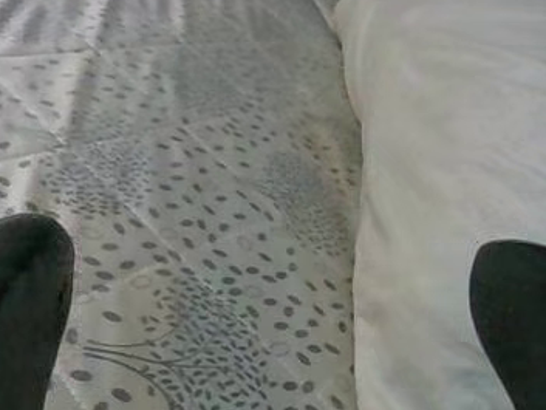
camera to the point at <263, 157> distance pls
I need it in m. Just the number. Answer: 0.457
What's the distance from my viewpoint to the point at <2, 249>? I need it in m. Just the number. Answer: 0.080
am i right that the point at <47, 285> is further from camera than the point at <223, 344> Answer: no
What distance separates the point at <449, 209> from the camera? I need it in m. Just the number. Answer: 0.318
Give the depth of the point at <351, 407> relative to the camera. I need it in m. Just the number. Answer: 0.310
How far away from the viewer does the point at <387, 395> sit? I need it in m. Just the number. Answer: 0.321
